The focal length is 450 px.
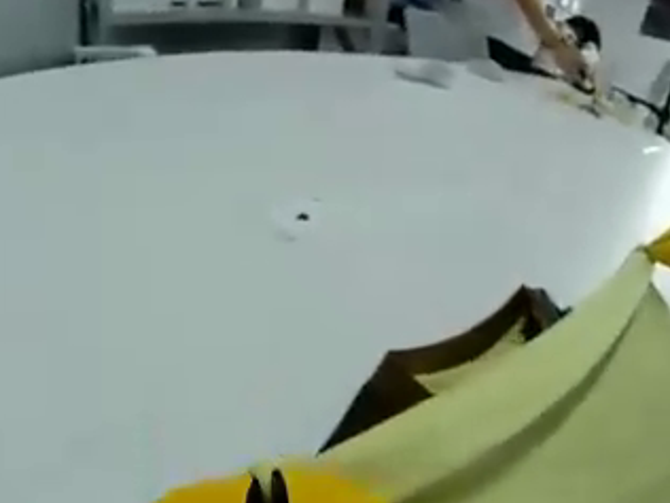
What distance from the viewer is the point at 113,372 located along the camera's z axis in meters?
0.208

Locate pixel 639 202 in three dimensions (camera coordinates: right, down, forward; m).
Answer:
(0.520, -0.085, 0.635)

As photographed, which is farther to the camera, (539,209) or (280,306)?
(539,209)

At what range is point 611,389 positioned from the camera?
0.772 ft

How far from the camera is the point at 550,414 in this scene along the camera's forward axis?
208mm

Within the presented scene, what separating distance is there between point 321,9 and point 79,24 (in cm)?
128.0

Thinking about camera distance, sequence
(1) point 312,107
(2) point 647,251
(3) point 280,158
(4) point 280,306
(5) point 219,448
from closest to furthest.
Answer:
(5) point 219,448
(4) point 280,306
(2) point 647,251
(3) point 280,158
(1) point 312,107

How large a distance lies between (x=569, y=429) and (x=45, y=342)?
0.293m

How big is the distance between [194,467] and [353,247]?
20.9cm

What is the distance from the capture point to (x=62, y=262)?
0.866 feet

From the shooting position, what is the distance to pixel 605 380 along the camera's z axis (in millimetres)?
239

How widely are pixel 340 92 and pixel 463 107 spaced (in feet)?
0.831

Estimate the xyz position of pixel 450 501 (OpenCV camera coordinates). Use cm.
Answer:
(5.1, 10.3, 16.3)

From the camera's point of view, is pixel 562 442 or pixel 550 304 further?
pixel 550 304

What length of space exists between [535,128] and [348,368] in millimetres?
763

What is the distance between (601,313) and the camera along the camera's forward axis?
264 millimetres

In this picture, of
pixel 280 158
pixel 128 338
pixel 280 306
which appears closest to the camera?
pixel 128 338

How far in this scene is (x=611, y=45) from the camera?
4063 mm

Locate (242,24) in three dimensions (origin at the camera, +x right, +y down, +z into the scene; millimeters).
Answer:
(-492, -1306, 2317)

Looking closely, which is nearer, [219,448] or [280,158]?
[219,448]

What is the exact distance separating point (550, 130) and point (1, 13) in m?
1.395

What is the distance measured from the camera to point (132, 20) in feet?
5.037

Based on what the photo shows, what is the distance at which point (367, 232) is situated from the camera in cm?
36.7
